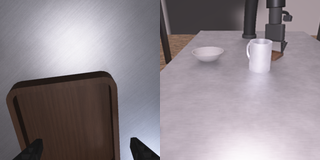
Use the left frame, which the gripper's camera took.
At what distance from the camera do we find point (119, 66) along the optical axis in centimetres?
14.5

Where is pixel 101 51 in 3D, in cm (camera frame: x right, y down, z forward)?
(1.6, -2.1, 14.0)

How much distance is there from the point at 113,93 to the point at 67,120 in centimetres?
4.6

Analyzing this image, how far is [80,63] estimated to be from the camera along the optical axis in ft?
0.468

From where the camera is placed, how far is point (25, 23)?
0.129 m

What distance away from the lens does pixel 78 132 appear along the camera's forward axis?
0.163 metres

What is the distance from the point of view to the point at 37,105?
151mm

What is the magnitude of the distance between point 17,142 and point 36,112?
0.123ft

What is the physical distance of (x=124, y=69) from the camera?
14.6 cm

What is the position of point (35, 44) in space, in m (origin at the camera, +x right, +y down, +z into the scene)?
(-0.031, -0.025, 0.135)

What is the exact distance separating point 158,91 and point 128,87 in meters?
0.026

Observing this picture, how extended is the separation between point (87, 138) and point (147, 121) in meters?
0.056

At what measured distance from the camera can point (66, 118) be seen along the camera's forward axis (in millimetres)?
157

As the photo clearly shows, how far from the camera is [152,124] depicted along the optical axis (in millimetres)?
169

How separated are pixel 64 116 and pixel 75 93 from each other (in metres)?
0.023

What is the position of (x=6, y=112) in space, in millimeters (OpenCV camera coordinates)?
(-59, 26, 155)

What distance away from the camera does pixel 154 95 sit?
15.7 cm

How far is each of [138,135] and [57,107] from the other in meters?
0.081
